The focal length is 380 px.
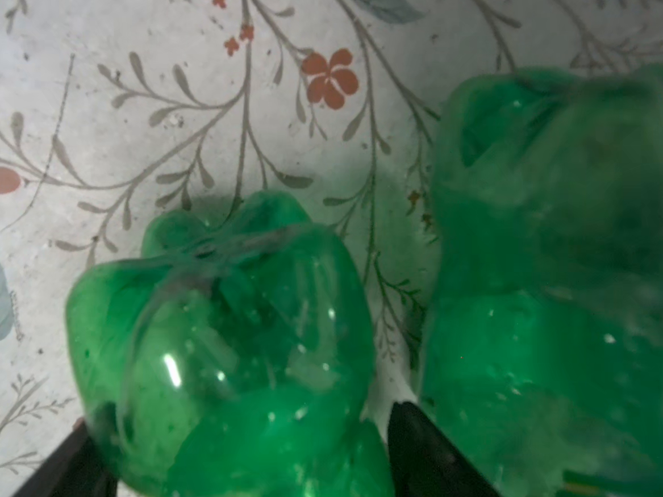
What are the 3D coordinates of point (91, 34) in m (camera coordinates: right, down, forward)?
(-0.058, -0.049, 0.079)

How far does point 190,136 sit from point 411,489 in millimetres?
94

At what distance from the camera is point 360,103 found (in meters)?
0.106

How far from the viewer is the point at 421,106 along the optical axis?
111 mm

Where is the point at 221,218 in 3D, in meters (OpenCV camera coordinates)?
(-0.033, -0.008, 0.106)

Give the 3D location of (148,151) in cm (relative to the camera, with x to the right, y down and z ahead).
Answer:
(-4.9, -2.4, 9.3)

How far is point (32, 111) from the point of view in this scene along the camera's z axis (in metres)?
0.081

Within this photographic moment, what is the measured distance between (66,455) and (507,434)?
0.289 ft

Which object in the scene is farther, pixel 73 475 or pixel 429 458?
pixel 429 458

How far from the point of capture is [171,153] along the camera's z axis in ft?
0.313

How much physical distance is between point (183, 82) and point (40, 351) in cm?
8.8

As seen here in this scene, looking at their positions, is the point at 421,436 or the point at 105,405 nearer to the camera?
the point at 105,405

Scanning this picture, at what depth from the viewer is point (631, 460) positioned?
0.278 feet

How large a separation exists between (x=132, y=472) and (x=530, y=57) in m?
0.136

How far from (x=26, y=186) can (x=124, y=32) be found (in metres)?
0.047

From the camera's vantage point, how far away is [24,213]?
0.294 ft

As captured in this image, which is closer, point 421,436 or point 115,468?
point 115,468

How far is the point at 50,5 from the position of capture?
74 mm

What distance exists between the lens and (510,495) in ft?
0.314

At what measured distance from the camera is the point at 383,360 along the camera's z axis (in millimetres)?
142

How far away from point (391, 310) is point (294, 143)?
0.205 feet
